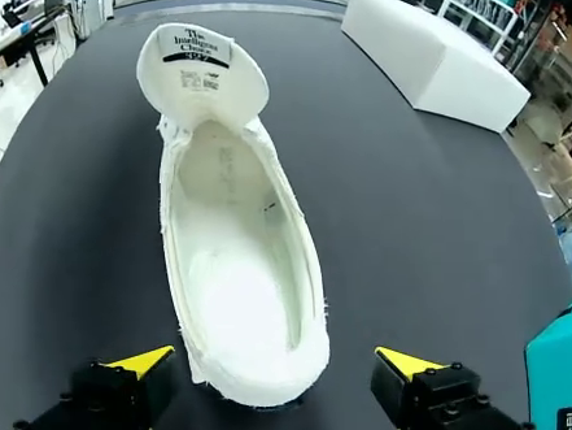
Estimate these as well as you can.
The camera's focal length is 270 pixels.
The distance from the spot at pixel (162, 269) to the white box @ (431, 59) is 47.0 centimetres.
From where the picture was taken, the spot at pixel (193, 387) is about 16.0 centimetres away.
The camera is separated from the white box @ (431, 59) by 34.2 centimetres.
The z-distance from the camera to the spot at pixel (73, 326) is 16.1 centimetres.
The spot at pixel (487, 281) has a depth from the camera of 25.6 centimetres.
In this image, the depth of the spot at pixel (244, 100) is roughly 14.4 centimetres.
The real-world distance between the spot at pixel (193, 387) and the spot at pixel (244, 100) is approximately 19.4 centimetres.
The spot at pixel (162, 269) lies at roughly 20.4 centimetres from the camera.
